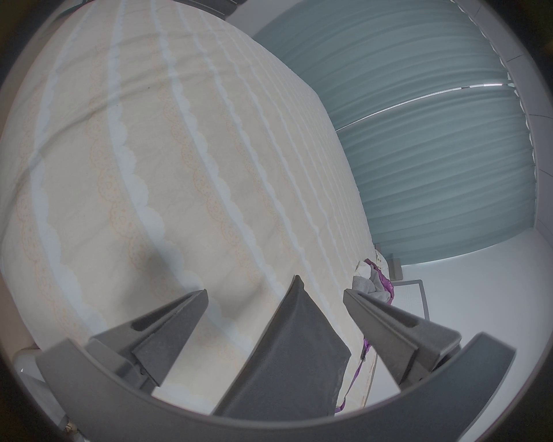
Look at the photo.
| the spot at pixel (325, 155) depth value | 504 millimetres. |
| the spot at pixel (259, 213) z distance from camera | 188 millimetres. |
| the spot at pixel (362, 180) observed depth | 1335 millimetres. |
| the spot at pixel (218, 248) distance from viewpoint | 136 millimetres. |
| estimated depth of the spot at pixel (244, 231) | 163 millimetres. |
